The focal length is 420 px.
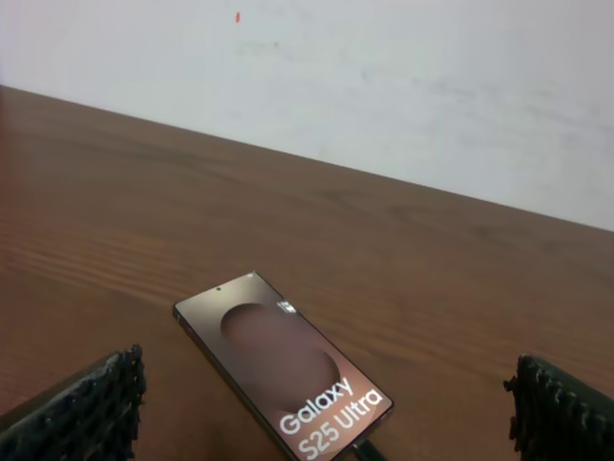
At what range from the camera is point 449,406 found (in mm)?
292

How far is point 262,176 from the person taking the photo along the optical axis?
0.539 m

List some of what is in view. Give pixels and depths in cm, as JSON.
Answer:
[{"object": "white wall", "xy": [436, 90], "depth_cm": 54.3}]

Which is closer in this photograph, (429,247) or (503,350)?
(503,350)

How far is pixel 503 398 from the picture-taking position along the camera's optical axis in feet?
1.001

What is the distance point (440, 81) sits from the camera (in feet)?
1.757

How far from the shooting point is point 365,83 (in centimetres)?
55.1

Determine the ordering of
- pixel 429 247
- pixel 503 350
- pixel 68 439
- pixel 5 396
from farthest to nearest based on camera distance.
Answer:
pixel 429 247
pixel 503 350
pixel 5 396
pixel 68 439

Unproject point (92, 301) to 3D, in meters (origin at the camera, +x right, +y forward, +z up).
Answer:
(-0.159, 0.320, -0.053)

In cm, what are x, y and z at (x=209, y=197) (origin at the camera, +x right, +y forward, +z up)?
(-10.8, 47.3, 3.6)

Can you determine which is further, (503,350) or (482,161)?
(482,161)

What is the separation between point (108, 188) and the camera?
17.74 inches

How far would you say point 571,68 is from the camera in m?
0.505

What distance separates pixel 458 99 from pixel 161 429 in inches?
19.96

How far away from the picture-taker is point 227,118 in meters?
0.604

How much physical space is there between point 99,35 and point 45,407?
0.621m

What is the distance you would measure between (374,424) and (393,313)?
0.389 feet

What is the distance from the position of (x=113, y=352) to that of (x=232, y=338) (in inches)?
3.05
